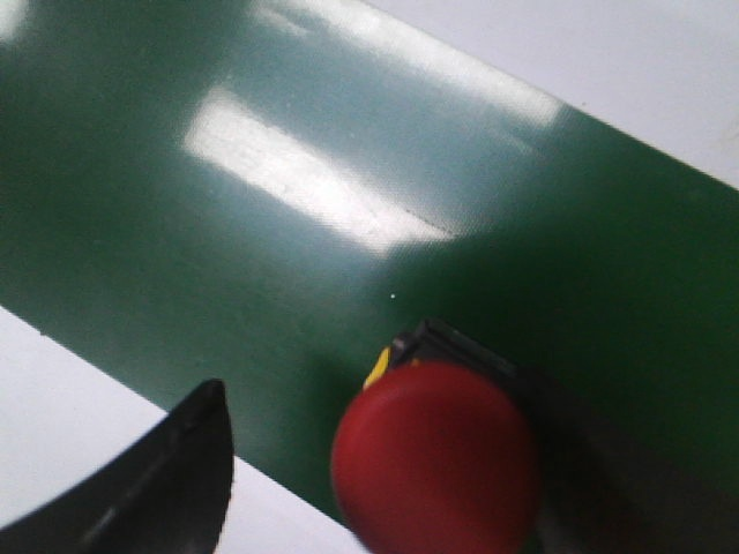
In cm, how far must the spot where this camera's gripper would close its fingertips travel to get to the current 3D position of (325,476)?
7.6

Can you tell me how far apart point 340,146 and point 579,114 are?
0.073m

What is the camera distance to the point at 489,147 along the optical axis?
0.574ft

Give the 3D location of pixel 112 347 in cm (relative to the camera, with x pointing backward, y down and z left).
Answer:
(-19.1, 2.8, 8.5)

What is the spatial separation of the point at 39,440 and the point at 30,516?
23.8 centimetres

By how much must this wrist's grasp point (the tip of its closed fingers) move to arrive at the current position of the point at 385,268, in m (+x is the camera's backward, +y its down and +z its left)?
(-0.063, -0.030, -0.003)

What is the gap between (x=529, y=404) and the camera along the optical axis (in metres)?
0.104

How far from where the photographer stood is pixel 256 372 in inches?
7.28

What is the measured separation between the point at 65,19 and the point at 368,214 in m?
0.126

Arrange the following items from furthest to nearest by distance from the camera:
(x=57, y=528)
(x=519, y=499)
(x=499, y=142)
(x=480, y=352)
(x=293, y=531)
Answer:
(x=293, y=531) > (x=499, y=142) > (x=480, y=352) > (x=519, y=499) > (x=57, y=528)

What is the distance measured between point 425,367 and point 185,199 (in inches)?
4.68

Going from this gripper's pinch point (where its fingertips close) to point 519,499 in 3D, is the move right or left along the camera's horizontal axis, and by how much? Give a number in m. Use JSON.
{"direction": "right", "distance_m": 0.022}

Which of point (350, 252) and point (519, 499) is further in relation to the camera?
point (350, 252)

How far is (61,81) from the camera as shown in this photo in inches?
7.75

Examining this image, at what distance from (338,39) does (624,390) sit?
139 mm

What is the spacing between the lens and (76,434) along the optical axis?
0.888 feet

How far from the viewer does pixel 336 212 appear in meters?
0.182

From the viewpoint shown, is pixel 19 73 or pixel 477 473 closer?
pixel 477 473

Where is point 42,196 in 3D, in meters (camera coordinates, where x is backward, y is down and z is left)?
(-0.196, -0.023, 0.110)

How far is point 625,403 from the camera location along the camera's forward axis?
170mm

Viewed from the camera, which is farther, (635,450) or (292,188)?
(292,188)

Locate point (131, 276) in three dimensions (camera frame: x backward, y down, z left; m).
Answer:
(-0.191, 0.004, 0.078)

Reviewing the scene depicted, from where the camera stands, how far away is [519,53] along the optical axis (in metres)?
0.244

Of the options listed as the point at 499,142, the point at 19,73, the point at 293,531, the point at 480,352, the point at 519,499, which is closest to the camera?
the point at 519,499

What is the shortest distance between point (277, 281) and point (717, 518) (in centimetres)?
14.0

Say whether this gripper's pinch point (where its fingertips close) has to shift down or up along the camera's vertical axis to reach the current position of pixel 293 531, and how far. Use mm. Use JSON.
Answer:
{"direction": "down", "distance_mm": 88}

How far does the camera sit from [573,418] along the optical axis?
0.091 m
